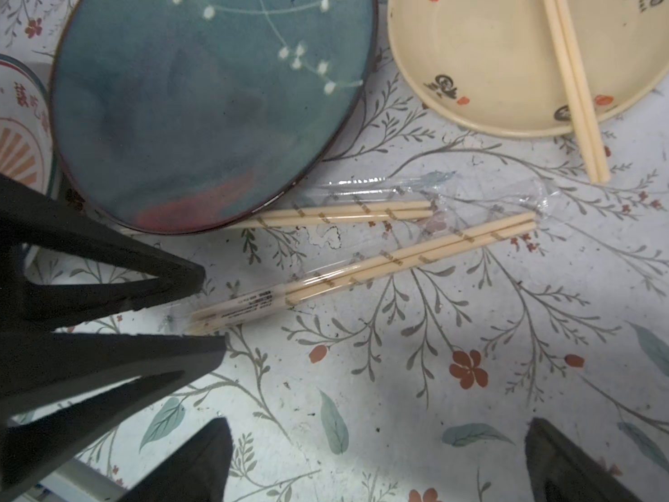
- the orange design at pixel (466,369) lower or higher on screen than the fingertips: higher
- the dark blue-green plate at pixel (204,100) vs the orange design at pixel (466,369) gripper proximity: orange design
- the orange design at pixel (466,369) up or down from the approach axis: down
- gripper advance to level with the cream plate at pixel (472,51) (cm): 14.6
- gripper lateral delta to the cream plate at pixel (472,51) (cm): right: 5.2
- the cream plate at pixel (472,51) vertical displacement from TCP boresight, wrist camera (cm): up: 11.3
